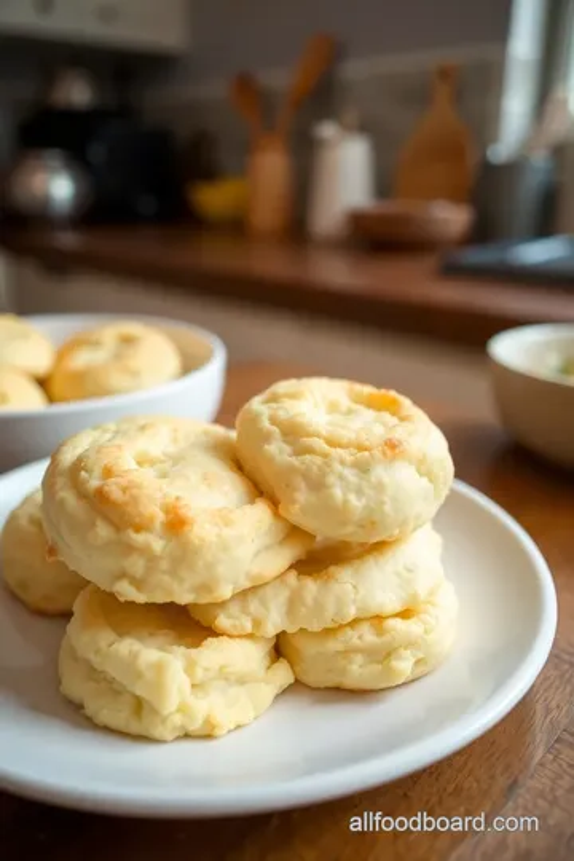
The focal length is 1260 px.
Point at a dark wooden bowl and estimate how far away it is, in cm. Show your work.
Pixel: (412, 224)
Edges: (351, 225), (472, 224)
Size in pixels = √((472 − 351)² + (225 − 224)²) = 121 px
True size ≈ 18.4 cm
Distance = focal length × true size / size in pixels = 1260 × 18.4 / 121 = 191.6 cm
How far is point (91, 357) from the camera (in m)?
1.233
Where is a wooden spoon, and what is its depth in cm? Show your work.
Pixel: (306, 77)
Edges: (279, 134), (327, 35)
Size in pixels = √((327 − 279)² + (134 − 35)²) = 110 px
True size ≈ 18.8 cm
Distance = focal length × true size / size in pixels = 1260 × 18.8 / 110 = 215.3 cm
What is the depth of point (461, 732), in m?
0.984
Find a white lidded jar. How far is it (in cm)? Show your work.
Pixel: (338, 179)
Edges: (327, 239), (348, 121)
Size in pixels = √((348 − 327)² + (239 − 121)²) = 120 px
True size ≈ 19.9 cm
Distance = focal length × true size / size in pixels = 1260 × 19.9 / 120 = 208.9 cm
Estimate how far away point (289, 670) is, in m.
1.019
